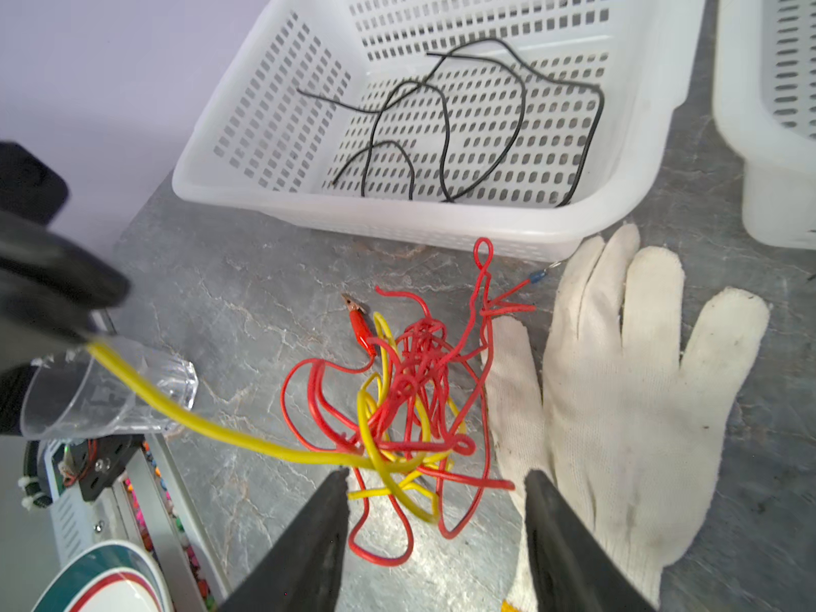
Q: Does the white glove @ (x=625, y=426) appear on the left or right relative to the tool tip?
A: Right.
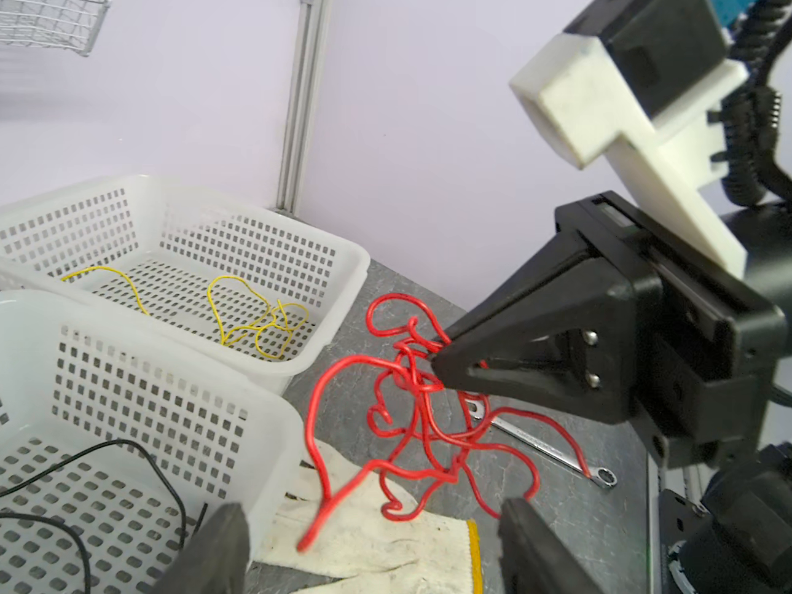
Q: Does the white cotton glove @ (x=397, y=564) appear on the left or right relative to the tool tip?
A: Right.
